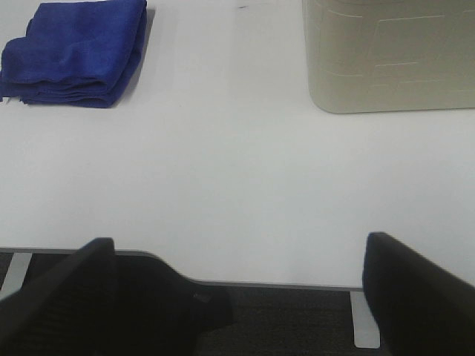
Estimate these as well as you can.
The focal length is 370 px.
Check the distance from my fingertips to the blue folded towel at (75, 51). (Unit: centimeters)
roughly 39.1 centimeters
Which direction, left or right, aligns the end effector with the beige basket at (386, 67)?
right
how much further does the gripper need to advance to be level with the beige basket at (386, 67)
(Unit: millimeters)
roughly 213 millimeters
